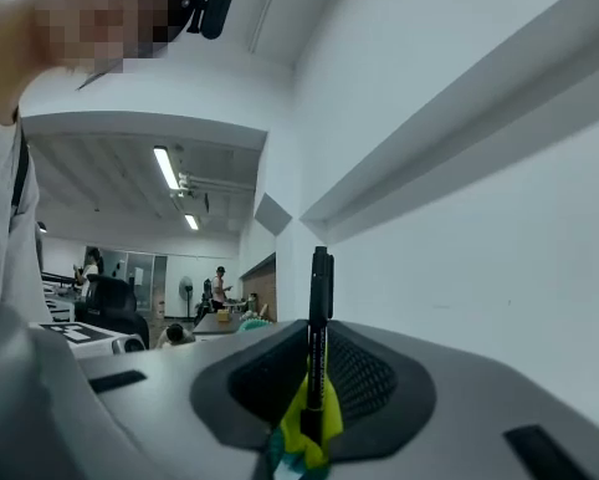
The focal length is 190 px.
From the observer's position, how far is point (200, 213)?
166.29 inches

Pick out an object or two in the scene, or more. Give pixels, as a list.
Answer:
- pen [318,313]

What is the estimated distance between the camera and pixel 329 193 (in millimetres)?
715

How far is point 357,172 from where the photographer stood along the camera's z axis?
1.872 feet

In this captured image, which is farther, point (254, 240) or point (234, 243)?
point (234, 243)

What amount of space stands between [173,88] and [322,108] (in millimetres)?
1160

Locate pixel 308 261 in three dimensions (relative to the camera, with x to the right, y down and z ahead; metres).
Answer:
(0.047, 0.111, 0.950)

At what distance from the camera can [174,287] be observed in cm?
536.8

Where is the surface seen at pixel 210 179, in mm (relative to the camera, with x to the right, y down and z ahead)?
(-1577, -1035, 3064)

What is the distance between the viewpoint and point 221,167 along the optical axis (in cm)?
318.1

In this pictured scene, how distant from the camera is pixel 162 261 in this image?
5362mm

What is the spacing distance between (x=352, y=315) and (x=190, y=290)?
6141mm

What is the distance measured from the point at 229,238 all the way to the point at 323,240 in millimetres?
5795

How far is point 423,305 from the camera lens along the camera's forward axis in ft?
1.512

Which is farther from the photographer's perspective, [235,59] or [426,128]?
[235,59]

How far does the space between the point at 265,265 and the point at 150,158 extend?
2850mm

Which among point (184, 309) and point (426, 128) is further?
point (184, 309)

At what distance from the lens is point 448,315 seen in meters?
0.386
